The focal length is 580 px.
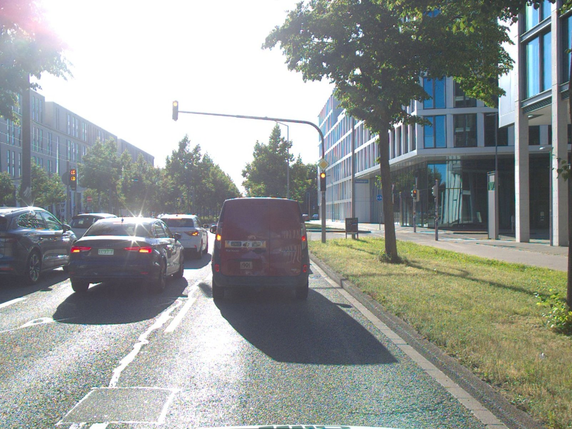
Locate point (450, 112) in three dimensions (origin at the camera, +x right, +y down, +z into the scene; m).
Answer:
(14.90, -8.82, 52.47)

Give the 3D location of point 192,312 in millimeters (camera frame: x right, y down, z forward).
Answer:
(-1460, 1449, 8956)

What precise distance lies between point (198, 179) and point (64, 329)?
64.8 metres

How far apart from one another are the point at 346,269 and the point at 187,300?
528 centimetres

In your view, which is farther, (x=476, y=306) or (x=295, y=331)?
(x=476, y=306)

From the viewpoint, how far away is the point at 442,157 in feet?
180

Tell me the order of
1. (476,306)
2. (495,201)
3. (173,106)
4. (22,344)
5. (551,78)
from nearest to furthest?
(22,344)
(476,306)
(173,106)
(551,78)
(495,201)

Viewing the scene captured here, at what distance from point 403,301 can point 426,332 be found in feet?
7.00

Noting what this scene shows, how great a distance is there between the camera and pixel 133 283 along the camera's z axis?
10.8 metres

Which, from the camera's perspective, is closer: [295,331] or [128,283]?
[295,331]

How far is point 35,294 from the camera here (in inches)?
426

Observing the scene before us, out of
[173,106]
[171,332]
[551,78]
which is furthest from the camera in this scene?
[551,78]

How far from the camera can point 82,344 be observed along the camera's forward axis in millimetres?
6776

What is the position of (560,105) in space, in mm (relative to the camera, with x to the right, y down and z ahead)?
(13382, -5081, 28383)

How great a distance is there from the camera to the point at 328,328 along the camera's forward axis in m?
7.68

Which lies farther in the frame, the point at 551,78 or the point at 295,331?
the point at 551,78

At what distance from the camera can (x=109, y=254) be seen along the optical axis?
34.3 feet

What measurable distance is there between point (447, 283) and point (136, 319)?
6249mm

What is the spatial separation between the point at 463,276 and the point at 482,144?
41.8 m

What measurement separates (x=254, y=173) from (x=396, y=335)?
62.9 meters

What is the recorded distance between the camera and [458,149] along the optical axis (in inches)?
2062

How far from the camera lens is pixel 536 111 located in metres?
31.3

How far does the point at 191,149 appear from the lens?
2844 inches
